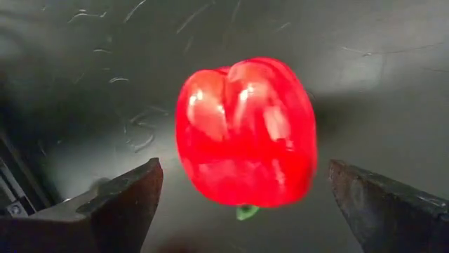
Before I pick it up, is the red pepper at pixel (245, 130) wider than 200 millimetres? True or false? false
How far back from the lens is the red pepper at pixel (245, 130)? 10.3 centimetres
